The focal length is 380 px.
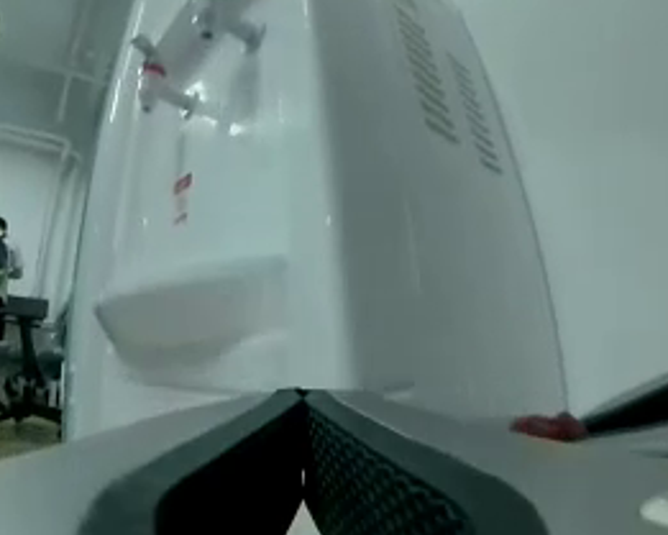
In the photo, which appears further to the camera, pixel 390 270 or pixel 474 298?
pixel 474 298

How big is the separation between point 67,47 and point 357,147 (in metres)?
4.176

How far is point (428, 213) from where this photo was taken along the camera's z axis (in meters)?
0.210

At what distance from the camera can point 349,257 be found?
0.514 feet

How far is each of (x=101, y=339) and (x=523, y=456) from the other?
0.725 metres

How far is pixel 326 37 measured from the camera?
179mm

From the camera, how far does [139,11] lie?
0.847 meters

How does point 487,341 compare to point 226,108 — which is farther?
point 226,108

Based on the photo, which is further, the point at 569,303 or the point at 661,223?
the point at 569,303

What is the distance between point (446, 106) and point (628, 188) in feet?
0.583

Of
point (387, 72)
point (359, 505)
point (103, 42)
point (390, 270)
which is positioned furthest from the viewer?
point (103, 42)

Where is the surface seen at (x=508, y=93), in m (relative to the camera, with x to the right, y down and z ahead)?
(0.190, -0.181, 0.372)

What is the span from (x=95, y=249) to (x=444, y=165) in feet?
2.272

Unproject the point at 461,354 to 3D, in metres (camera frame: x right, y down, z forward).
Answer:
(0.068, 0.047, 0.204)

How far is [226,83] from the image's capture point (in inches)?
11.36

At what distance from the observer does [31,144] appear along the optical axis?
3457 mm

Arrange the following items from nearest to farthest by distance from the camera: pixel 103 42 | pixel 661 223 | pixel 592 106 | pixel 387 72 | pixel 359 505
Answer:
pixel 359 505 → pixel 387 72 → pixel 661 223 → pixel 592 106 → pixel 103 42

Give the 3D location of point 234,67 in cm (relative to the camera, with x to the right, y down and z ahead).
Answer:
(-8.1, -16.3, 28.3)

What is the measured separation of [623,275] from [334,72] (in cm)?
28.6

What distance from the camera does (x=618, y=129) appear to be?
0.957ft

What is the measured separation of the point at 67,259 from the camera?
3.547 meters

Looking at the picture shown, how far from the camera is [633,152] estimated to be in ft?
0.927

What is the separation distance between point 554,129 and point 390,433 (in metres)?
0.364
